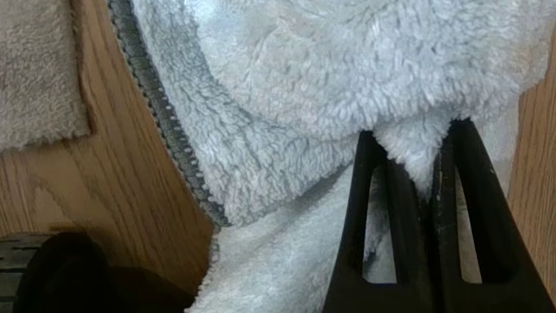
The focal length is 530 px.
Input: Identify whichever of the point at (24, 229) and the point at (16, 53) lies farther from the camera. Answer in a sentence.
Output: The point at (24, 229) is further.
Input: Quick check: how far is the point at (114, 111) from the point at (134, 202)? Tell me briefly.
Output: 96 mm
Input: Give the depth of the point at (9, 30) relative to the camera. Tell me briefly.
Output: Depth: 484 mm.
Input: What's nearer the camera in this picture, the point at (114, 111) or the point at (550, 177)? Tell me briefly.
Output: the point at (550, 177)
